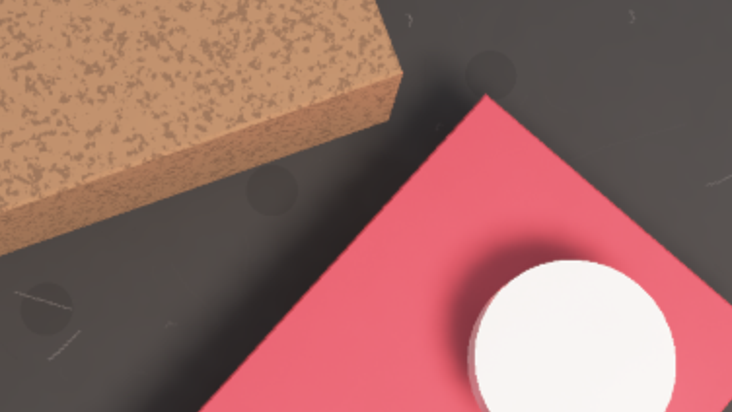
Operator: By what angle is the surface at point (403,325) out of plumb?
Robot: 90 deg
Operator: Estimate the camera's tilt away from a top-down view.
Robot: 9 deg
